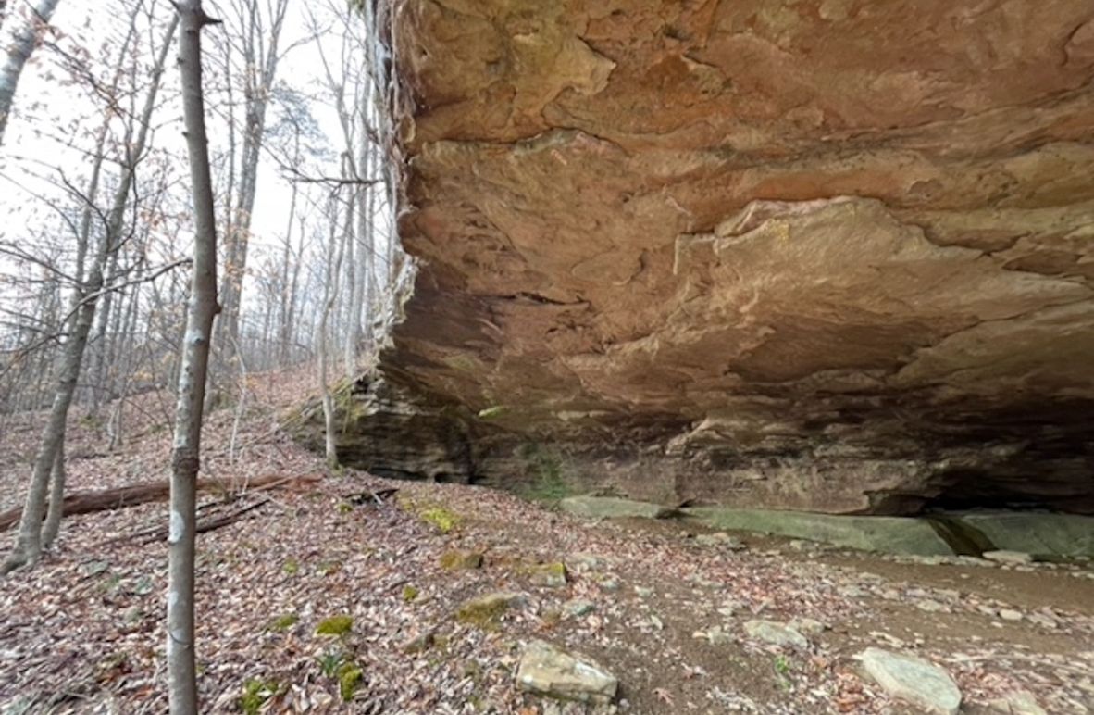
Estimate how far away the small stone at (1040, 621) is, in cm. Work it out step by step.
Opposite edges: (1026, 615), (1058, 628)
Actual size ≈ 33.1 cm
Size in the image = √((1058 − 1026)² + (628 − 615)²) = 35 px
Focal length ≈ 480 px
Depth = focal length × actual size ÷ size in the image = 480 × 33.1 ÷ 35 = 453.9 cm
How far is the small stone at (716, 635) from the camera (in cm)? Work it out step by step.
Opposite edges: (693, 636), (734, 635)
Actual size ≈ 34.8 cm
Size in the image = √((734 − 693)² + (636 − 635)²) = 41 px
Depth = focal length × actual size ÷ size in the image = 480 × 34.8 ÷ 41 = 407.4 cm
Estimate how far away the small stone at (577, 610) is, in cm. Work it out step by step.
Opposite edges: (560, 612), (595, 604)
Actual size ≈ 32.2 cm
Size in the image = √((595 − 560)² + (612 − 604)²) = 36 px
Depth = focal length × actual size ÷ size in the image = 480 × 32.2 ÷ 36 = 429.3 cm
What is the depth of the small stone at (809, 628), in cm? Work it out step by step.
Opposite edges: (791, 619), (823, 632)
Actual size ≈ 30.6 cm
Size in the image = √((823 − 791)² + (632 − 619)²) = 35 px
Depth = focal length × actual size ÷ size in the image = 480 × 30.6 ÷ 35 = 419.7 cm
